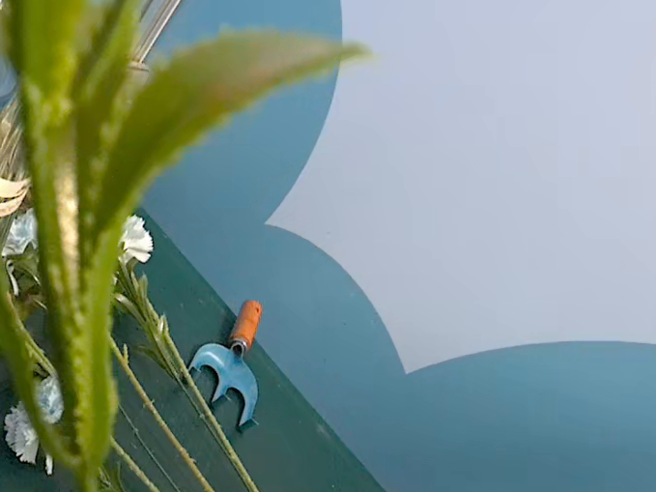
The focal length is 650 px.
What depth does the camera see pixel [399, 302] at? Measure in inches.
About 28 in
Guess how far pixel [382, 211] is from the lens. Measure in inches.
About 28 in
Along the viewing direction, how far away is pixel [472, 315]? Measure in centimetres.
About 71 cm
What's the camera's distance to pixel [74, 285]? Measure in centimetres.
About 6 cm
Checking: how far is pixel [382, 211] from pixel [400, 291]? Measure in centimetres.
About 8 cm
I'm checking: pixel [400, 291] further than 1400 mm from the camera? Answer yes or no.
No
